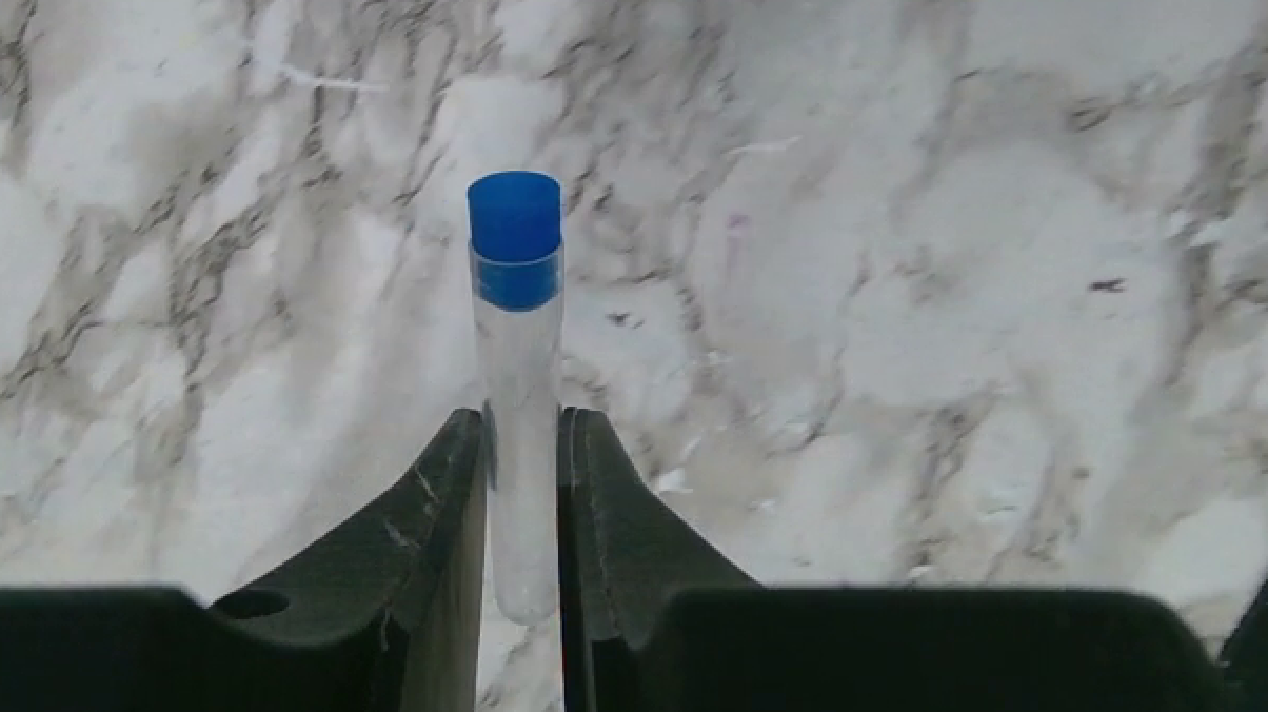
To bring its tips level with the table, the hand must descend 8.7 cm.
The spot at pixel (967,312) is 0.0 cm above the table.
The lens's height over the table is 23.2 cm.
